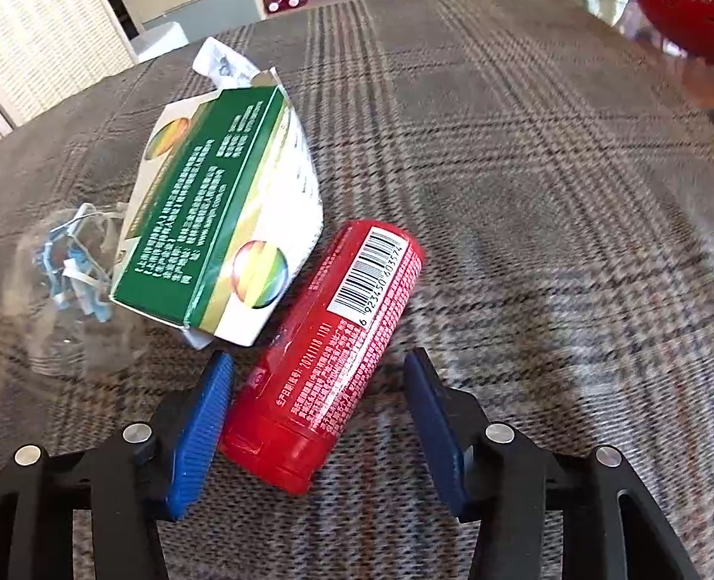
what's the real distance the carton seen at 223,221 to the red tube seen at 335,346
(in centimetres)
4.8

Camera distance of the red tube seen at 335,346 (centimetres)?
11.2

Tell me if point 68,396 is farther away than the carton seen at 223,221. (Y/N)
Y

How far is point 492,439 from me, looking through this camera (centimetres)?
7.6

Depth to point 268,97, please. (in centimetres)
12.6

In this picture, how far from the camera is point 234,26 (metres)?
1.137

